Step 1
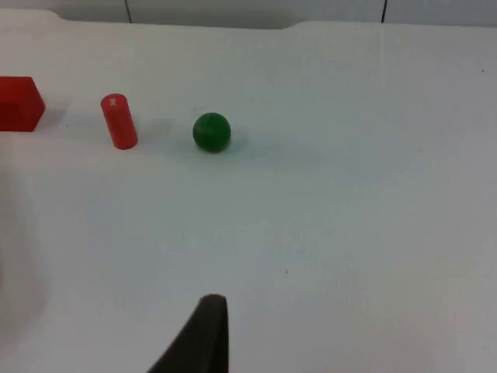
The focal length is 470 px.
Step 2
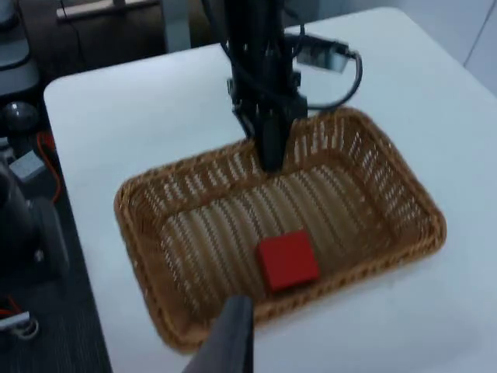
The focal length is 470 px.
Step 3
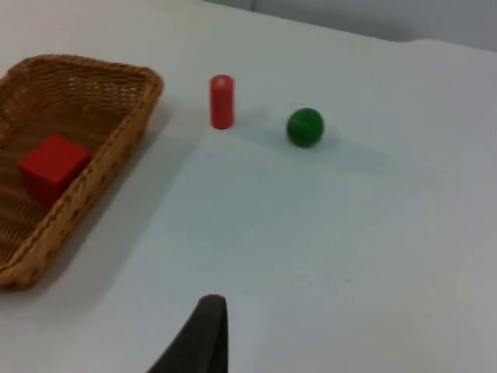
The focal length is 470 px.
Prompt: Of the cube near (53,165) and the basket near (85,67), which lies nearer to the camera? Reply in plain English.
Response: Between the cube near (53,165) and the basket near (85,67), the lens is nearest to the cube.

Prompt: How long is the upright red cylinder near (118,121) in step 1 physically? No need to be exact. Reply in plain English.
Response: The length of the upright red cylinder near (118,121) in step 1 is about 7 centimeters.

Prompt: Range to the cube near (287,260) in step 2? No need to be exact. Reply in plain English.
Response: The cube near (287,260) in step 2 appears at a camera distance of 53 centimeters.

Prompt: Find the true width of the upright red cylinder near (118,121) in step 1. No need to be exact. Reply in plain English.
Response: The upright red cylinder near (118,121) in step 1 is approximately 3 centimeters in width.

